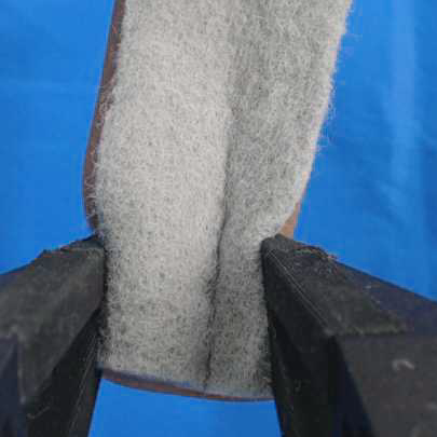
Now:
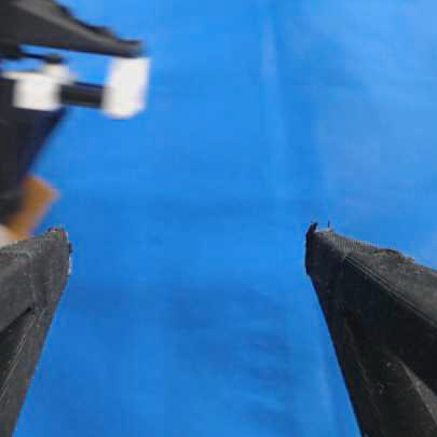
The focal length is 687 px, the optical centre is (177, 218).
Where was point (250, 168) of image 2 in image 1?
[368, 99]
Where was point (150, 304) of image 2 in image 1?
hidden
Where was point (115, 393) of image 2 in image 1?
[172, 404]
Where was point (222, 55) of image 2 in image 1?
out of view
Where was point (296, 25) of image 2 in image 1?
out of view
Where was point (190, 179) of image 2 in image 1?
hidden
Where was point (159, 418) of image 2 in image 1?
out of view
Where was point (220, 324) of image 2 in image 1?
hidden
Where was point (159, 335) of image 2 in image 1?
hidden
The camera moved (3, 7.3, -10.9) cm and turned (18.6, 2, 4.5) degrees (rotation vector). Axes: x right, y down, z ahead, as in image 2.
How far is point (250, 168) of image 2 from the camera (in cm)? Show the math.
Match in image 1: (368, 99)
Lens distortion: small
With the camera's turn undone = (368, 99) rotated by (-18.6, -2, -4.5) degrees = (340, 310)
Parallax in y = 310 - 168 = 142 px
Pixels from centre = 310 - 218 = 92 px
Depth = (focal length * move down - pixels from centre * move ahead) / parallax = (687 * 7.3 - 92 * (-10.9)) / 142 = (5015.1 - (-1002.8)) / 142 = 6017.9 / 142 = 42.4 cm
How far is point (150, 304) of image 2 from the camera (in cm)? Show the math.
Match in image 1: hidden, so can't triangulate
Estimated depth ≈ 37.7 cm
